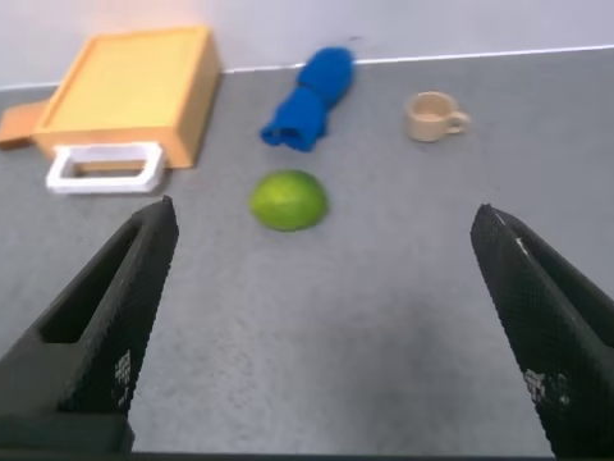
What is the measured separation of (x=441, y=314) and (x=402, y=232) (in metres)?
0.100

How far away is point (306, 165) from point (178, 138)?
161 millimetres

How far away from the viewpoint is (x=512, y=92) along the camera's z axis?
55.8 cm

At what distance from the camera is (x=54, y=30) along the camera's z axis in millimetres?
610

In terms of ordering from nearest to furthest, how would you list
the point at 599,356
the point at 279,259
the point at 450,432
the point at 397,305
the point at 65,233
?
the point at 599,356
the point at 450,432
the point at 397,305
the point at 279,259
the point at 65,233

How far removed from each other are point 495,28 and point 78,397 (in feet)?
2.168

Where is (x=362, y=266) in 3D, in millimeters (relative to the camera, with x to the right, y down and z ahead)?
(58, 39, 442)

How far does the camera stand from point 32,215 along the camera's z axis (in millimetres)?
539

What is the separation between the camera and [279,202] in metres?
0.435

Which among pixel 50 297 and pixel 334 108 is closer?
pixel 50 297

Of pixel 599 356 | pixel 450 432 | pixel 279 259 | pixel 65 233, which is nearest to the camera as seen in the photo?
pixel 599 356

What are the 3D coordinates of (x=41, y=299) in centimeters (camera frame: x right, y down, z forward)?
(-30.7, 7.9, 46.5)

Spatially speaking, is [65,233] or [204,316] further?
[65,233]

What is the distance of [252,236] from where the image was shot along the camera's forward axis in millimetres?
480

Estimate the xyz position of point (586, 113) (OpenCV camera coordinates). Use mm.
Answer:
(345, -145, 523)

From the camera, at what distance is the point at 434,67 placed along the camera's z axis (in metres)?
0.605

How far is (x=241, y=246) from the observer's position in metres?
0.474

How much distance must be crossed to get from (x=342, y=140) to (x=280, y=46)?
7.44 inches

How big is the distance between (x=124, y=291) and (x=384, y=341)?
1.128 feet

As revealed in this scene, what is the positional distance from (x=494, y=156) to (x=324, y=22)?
0.295 metres

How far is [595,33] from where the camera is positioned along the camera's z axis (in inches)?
22.60

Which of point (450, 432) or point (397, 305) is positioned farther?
point (397, 305)

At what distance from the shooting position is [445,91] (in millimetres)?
574
